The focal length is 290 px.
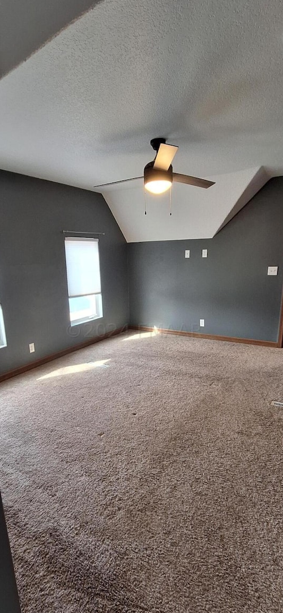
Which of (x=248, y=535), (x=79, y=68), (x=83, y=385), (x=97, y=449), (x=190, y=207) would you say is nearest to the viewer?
(x=248, y=535)

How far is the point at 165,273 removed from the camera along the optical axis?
4985 mm

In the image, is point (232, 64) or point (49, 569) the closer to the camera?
point (49, 569)

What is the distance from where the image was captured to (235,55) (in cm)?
157

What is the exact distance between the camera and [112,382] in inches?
123

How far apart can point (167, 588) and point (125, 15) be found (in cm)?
242

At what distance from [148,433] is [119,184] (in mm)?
3211

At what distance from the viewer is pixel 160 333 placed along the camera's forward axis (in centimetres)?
520

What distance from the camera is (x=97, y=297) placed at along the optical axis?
15.7 feet

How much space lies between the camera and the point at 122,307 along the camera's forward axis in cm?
535

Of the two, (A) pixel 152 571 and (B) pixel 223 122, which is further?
(B) pixel 223 122

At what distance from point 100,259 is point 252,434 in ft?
11.3

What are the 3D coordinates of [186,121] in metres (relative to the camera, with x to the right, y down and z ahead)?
(0.33, -1.36, 2.25)

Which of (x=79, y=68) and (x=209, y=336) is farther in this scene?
(x=209, y=336)

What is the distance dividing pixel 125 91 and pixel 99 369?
8.98ft

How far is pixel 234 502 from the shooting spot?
1.54m

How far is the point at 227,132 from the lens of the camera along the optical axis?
8.11 feet

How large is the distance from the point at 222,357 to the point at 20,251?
9.51 ft

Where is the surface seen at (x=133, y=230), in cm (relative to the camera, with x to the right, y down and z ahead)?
(-14, -127, 498)

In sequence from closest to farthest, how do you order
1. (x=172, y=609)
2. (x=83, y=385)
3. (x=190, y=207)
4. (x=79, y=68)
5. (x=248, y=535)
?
(x=172, y=609) < (x=248, y=535) < (x=79, y=68) < (x=83, y=385) < (x=190, y=207)

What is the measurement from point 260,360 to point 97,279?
2710mm

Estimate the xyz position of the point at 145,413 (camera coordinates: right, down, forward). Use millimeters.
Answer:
(36, 970, 2483)

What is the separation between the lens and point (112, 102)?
6.37ft
